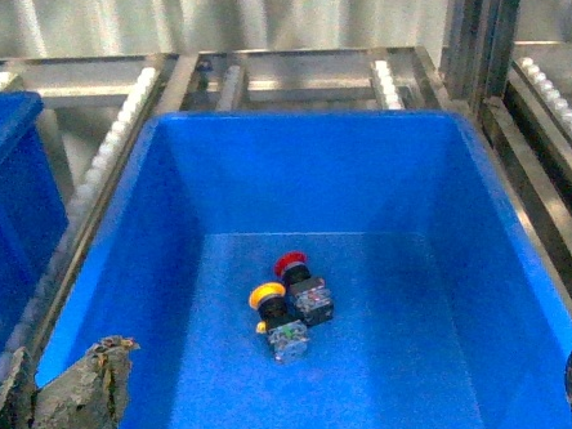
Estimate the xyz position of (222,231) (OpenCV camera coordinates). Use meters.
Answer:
(-0.081, 0.022, 0.659)

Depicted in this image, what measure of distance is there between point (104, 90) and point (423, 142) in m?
0.861

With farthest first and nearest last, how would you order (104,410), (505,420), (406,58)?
(406,58) > (505,420) > (104,410)

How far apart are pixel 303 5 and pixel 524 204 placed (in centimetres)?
66.1

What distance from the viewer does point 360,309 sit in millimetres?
552

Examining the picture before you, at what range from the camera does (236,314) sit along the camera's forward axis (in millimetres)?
555

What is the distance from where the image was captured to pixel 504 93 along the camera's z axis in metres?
0.966

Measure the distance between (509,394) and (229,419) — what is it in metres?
0.240

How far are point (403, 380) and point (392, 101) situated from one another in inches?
24.92

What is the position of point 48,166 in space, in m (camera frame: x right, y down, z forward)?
(-0.291, -0.058, 0.642)

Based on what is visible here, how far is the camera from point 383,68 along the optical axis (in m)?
1.099

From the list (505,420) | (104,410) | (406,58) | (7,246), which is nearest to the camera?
(104,410)

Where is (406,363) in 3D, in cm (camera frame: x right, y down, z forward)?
(11.9, 14.7, 49.3)

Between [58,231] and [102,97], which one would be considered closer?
[58,231]

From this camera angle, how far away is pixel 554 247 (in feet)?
2.204

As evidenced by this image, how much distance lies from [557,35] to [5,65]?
1232 mm

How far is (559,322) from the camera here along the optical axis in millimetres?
323

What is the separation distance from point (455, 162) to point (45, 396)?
51.6 cm

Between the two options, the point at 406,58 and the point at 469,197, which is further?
the point at 406,58

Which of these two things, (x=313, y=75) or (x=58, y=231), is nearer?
(x=58, y=231)

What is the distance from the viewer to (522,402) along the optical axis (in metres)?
0.364

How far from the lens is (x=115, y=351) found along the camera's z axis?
0.094 meters

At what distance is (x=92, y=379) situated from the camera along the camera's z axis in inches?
3.32
